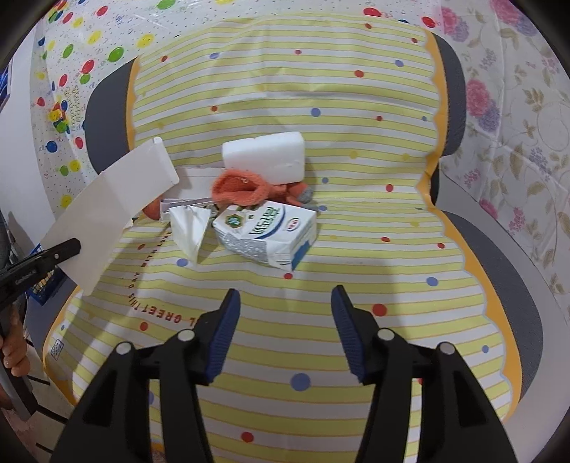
* **the yellow striped cover seen at x=321, y=356 z-depth:** 154 mm
* **pixel of the crumpled white paper:** x=189, y=224
* **measured depth of the white foam block seen at x=265, y=159:** 257 mm
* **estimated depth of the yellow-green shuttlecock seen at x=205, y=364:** yellow-green shuttlecock not found
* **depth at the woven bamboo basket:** not in frame
